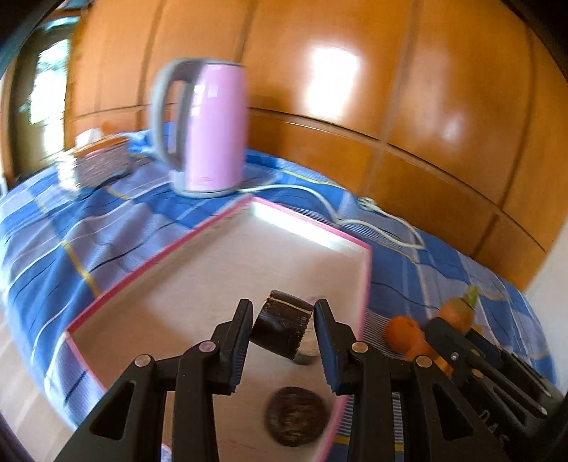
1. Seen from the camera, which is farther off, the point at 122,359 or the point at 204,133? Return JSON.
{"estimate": "point at 204,133"}
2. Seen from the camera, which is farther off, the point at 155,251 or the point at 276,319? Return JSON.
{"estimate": "point at 155,251"}
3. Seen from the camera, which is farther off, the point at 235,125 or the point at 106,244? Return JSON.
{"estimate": "point at 235,125"}
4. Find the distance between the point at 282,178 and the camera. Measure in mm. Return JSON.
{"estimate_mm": 498}
